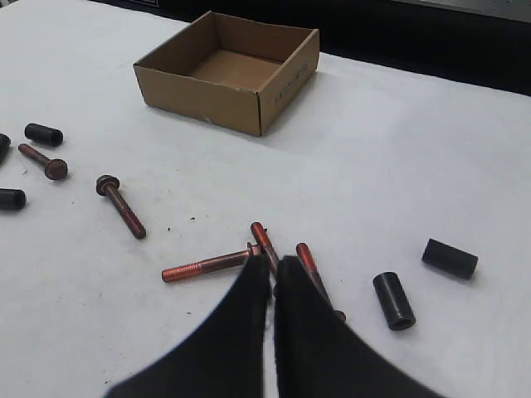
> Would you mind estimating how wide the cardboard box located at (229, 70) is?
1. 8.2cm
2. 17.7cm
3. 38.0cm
2
